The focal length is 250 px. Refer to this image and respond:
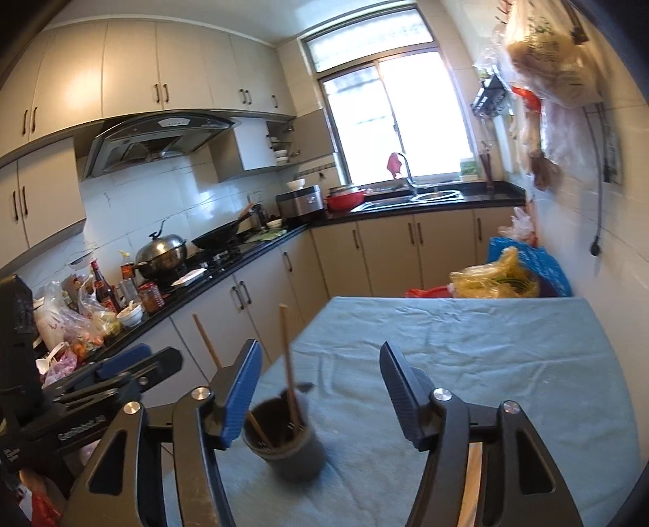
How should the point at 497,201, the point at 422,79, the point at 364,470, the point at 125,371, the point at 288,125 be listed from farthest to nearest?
the point at 288,125
the point at 422,79
the point at 497,201
the point at 364,470
the point at 125,371

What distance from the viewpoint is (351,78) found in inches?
64.72

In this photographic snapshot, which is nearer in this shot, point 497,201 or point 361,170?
point 497,201

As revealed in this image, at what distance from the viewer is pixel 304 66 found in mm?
1617

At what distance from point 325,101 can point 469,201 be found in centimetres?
153.6

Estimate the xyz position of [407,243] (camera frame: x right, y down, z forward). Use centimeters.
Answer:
(53.6, -22.5, 144.7)

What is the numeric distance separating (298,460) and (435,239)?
1400 mm

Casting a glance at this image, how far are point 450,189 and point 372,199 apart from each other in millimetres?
631

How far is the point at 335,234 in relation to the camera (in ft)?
5.450

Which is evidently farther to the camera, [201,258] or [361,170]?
[361,170]

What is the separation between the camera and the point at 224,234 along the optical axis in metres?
1.326

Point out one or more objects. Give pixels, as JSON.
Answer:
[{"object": "holder", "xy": [286, 440]}]

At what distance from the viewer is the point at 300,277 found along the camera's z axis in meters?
1.637

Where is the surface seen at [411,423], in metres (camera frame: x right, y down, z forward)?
(0.032, 0.049, 0.071)

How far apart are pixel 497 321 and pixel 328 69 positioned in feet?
7.685

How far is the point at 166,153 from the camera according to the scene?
1229 mm

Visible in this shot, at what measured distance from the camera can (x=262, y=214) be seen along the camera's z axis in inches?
72.77

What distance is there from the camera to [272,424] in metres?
0.275
